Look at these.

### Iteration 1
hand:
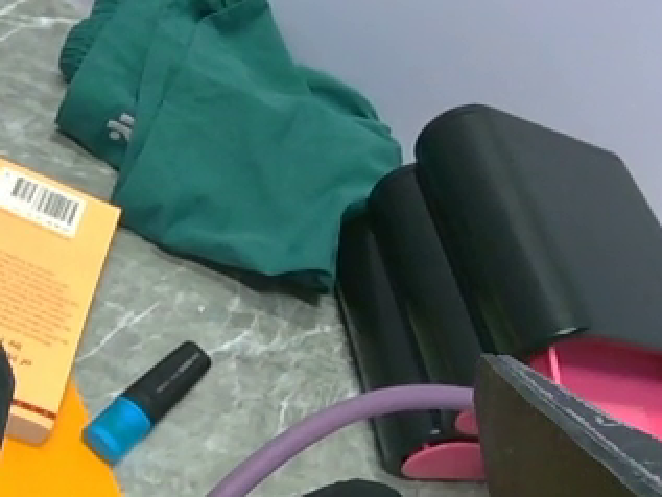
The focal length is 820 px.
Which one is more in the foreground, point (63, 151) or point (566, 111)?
point (63, 151)

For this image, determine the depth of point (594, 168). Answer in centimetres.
61.0 centimetres

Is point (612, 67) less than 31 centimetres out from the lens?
no


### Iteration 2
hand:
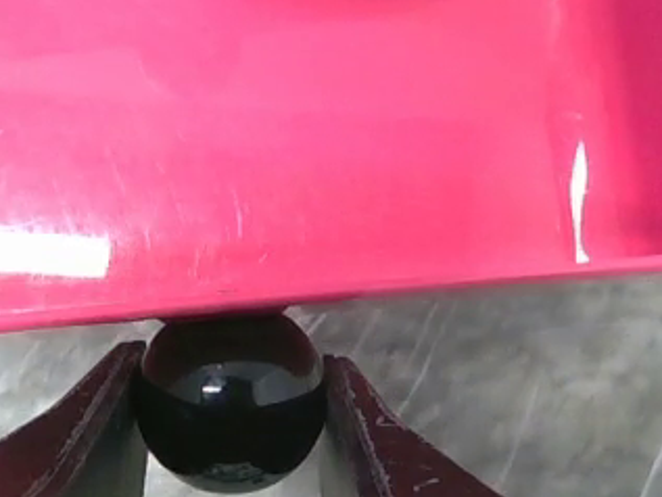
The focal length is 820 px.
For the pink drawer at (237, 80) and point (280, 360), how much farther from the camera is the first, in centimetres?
3.0 centimetres

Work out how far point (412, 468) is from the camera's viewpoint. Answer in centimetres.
9.1 centimetres

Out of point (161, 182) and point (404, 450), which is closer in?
point (404, 450)

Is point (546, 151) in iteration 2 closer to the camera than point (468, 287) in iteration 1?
yes


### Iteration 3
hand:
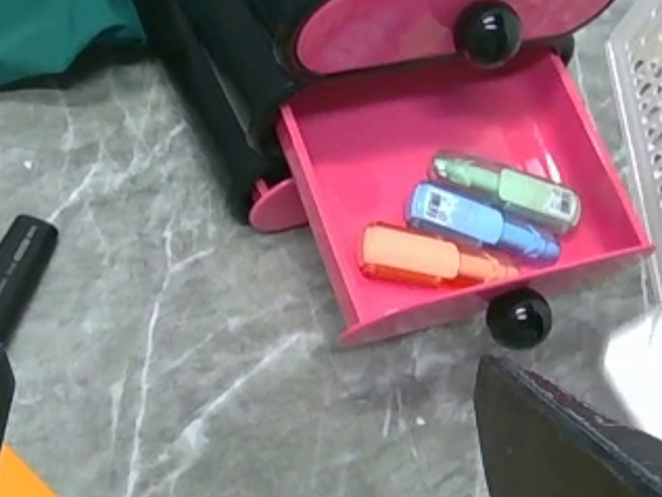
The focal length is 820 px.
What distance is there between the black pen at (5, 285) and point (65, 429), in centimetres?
7.7 centimetres

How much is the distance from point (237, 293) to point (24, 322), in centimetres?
11.3 centimetres

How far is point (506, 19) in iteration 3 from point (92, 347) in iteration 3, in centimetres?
25.1 centimetres

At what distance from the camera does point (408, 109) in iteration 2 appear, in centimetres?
15.9 centimetres


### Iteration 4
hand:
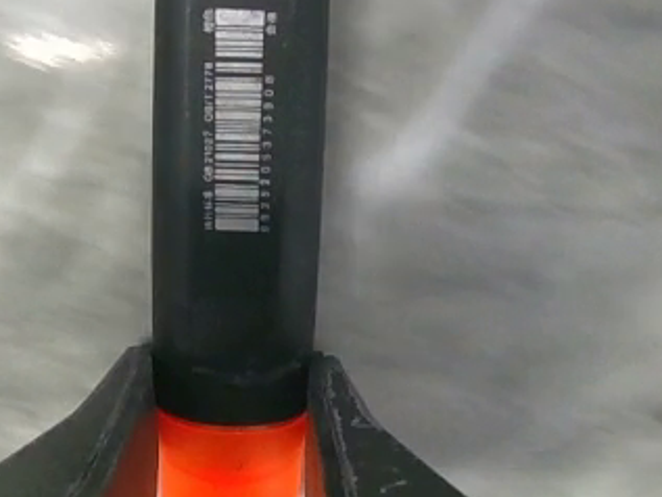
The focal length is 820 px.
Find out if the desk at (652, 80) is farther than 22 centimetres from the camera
no

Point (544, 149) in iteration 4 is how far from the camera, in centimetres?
13.7 centimetres

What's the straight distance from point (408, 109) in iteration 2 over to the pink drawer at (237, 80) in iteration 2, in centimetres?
3.3 centimetres


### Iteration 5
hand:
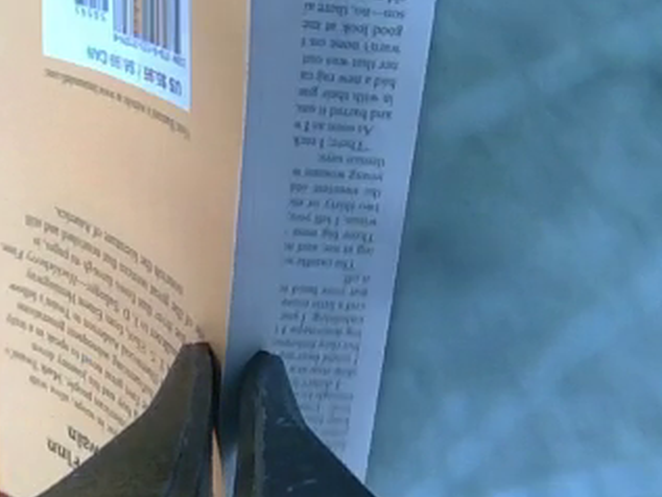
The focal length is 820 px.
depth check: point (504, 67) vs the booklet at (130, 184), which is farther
point (504, 67)

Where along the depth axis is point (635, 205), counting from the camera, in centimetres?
23.9 centimetres

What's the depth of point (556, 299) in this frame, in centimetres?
24.7 centimetres


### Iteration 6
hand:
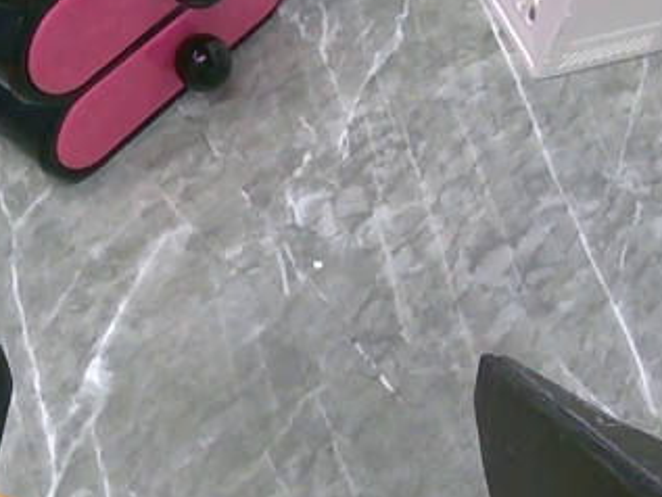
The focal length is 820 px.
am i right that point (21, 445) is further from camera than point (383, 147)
no

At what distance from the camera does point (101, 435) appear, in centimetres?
36.1 centimetres

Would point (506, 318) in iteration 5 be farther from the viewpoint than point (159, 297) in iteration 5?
yes

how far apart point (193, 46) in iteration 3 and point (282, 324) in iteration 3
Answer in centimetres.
15.5 centimetres

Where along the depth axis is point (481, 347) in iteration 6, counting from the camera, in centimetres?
40.0 centimetres

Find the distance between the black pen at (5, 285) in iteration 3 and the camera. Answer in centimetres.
39.1 centimetres

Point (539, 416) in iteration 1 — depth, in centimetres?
11.5 centimetres

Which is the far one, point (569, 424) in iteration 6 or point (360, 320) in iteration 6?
point (360, 320) in iteration 6

